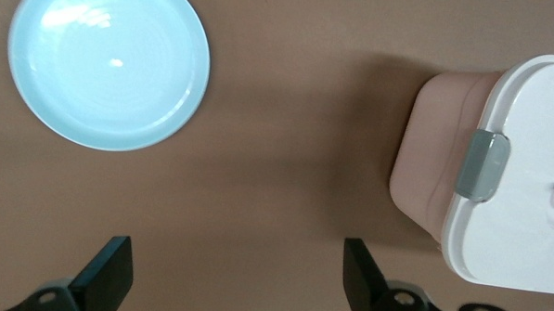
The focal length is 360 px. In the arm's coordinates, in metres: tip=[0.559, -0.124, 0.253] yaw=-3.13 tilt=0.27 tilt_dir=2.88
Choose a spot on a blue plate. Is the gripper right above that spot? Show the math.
Blue plate: pixel (109, 53)
Going straight down, the gripper lands at: (192, 142)
Gap right in the image ≈ -0.079 m
Gap up in the image ≈ 0.100 m
Image right, in the arm's axes = (cos(yaw), sin(yaw)) = (cos(-3.13), sin(-3.13)) = (-1.000, -0.012)
Image up, in the arm's axes = (-sin(yaw), cos(yaw)) = (0.012, -1.000)
Move = gap right × image right + gap up × image up = -0.079 × (-1.000, -0.012) + 0.100 × (0.012, -1.000) = (0.080, -0.099) m
Goal = tip + move = (0.559, -0.124) + (0.080, -0.099) = (0.639, -0.223) m
Distance to move = √(0.080² + (-0.099)²) = 0.127 m
Lined up (within 0.02 m)? 0.127 ≥ 0.02, so no
